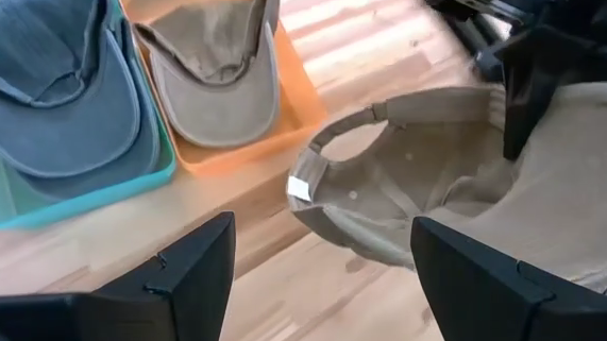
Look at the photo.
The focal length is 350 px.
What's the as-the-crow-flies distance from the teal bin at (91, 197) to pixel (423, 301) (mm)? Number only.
433
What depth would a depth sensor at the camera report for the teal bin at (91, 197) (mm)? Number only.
370
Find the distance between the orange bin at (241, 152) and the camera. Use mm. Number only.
425
